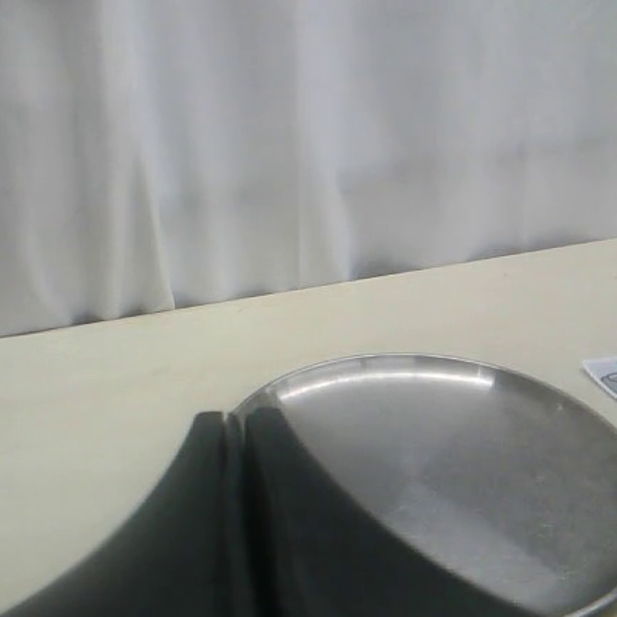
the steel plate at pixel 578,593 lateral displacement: 161 mm right.
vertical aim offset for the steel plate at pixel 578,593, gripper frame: 174 mm down.
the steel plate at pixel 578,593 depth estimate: 334 mm.
